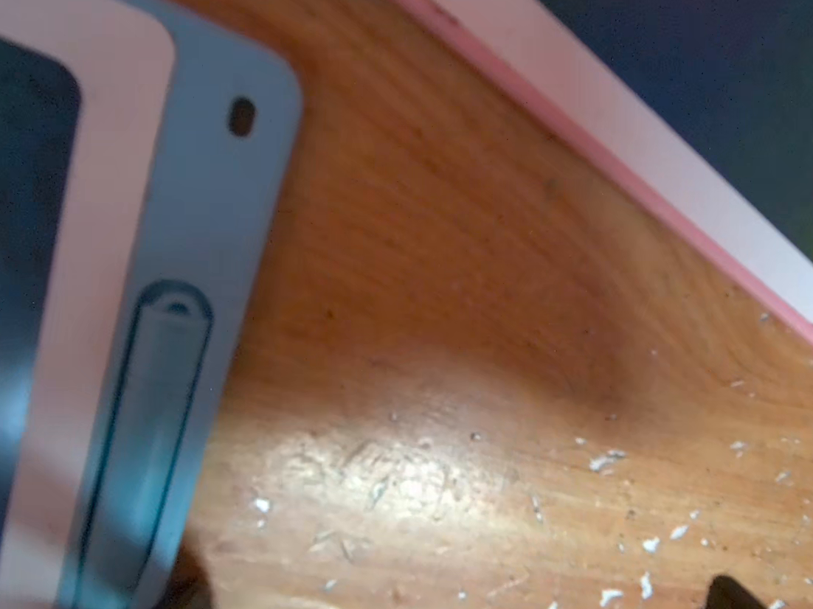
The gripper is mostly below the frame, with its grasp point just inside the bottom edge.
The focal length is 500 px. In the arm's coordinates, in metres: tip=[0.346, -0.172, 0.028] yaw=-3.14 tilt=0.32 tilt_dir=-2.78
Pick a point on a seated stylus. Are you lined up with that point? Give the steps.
Seated stylus: at (154, 447)
Going straight down, the gripper lands at: (431, 555)
Offset right in the picture ≈ -0.047 m
Offset up in the picture ≈ 0.035 m
Picture right, in the arm's axes = (cos(yaw), sin(yaw)) = (cos(-3.14), sin(-3.14)) = (-1.000, -0.002)
Picture up, in the arm's axes = (-sin(yaw), cos(yaw)) = (0.002, -1.000)
Move = offset right * picture right + offset up * picture up = -0.047 * (-1.000, -0.002) + 0.035 * (0.002, -1.000) = (0.047, -0.035) m
Target = tip + move = (0.346, -0.172) + (0.047, -0.035) = (0.393, -0.207) m
Length of the move = sqrt(0.047^2 + (-0.035)^2) = 0.059 m
Lined up (within 0.02 m)? 0.059 >= 0.02, so no
